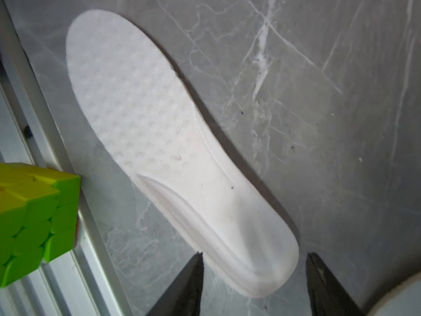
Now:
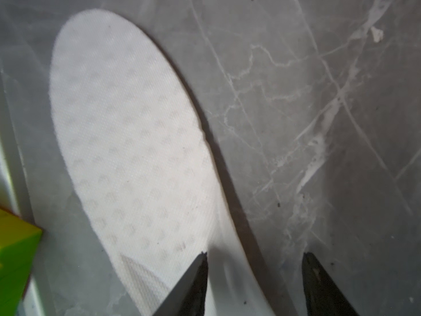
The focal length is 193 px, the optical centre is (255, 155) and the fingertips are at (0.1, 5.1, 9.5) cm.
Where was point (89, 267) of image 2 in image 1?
[118, 196]
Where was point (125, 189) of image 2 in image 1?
[131, 127]
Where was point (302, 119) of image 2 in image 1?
[244, 46]
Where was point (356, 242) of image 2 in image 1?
[306, 126]
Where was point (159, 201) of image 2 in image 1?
[156, 129]
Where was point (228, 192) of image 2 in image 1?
[204, 114]
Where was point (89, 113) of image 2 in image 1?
[97, 82]
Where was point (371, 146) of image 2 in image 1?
[298, 51]
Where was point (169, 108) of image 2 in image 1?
[149, 62]
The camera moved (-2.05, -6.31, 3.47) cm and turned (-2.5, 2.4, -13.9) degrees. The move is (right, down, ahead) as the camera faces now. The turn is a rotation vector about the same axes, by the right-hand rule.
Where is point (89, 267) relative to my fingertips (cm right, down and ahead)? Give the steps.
Match in image 1: (118, 196)
Lens distortion: small
Without the rotation = (118, 196) rotated by (2.5, -2.4, 13.9) degrees = (101, 153)
Disparity in y = 153 - 267 = -114 px
Pixels from centre = 153 - 155 = -2 px
Depth = (focal length * move down - pixels from centre * move ahead) / disparity = (193 * (-6.31) - (-2) * 3.47) / (-114) = (-1217.83 - (-6.94)) / (-114) = -1210.89 / (-114) = 10.6 cm
Right of the camera: about -9.2 cm
Down from the camera: about 5.8 cm
From the fingertips = (right, down, depth) - fingertips = (-9.2, 5.8, 10.6) - (0.1, 5.1, 9.5) = (-9.3, 0.7, 1.1) cm
Would closing now pinch that exact spot? no
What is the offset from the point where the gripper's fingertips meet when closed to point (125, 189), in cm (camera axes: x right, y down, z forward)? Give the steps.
Match in image 1: (131, 127)
Lens distortion: small
Without the rotation = (131, 127) rotated by (2.5, -2.4, 13.9) degrees = (130, 86)
Disparity in y = 86 - 189 = -103 px
Pixels from centre = 86 - 155 = -69 px
Depth = (focal length * move down - pixels from centre * move ahead) / disparity = (193 * (-6.31) - (-69) * 3.47) / (-103) = (-1217.83 - (-239.43)) / (-103) = -978.4 / (-103) = 9.5 cm
Right of the camera = (x - centre x) * depth / focal length = (125 - 255) * 9.5 / 193 = -6.4 cm
Down from the camera = (y - centre y) * depth / focal length = (189 - 155) * 9.5 / 193 = 1.7 cm
From the fingertips = (right, down, depth) - fingertips = (-6.4, 1.7, 9.5) - (0.1, 5.1, 9.5) = (-6.5, -3.4, 0.0) cm
Would closing now pinch that exact spot? no
